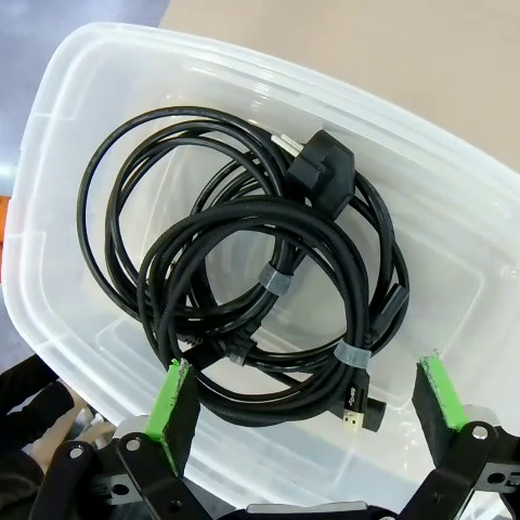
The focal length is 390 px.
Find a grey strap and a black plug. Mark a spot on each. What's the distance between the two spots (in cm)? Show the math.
Grey strap: pixel (349, 354), depth ≈ 21.3 cm
Black plug: pixel (321, 176), depth ≈ 20.4 cm
Difference across the image ≈ 9.8 cm
Depth difference = 21.3 - 20.4 = 0.9 cm
Total distance = √(difference across the image² + depth difference²) = √(9.8² + 0.9²) = 9.8 cm
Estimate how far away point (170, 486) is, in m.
0.077
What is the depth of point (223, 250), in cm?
27.4
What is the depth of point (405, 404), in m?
0.269
